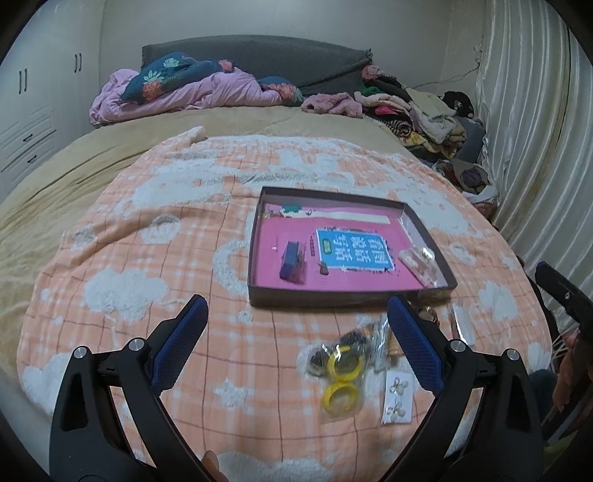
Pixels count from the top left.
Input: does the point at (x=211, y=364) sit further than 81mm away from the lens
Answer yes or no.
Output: Yes.
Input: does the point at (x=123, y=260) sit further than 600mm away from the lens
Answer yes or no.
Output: No.
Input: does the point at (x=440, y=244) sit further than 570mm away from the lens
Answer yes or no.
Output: No.
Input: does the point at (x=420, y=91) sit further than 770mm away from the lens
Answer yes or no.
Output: Yes.
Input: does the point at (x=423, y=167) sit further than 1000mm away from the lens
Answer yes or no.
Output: No.
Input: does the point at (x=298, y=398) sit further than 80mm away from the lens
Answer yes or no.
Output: Yes.
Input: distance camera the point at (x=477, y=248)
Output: Close to 412mm.
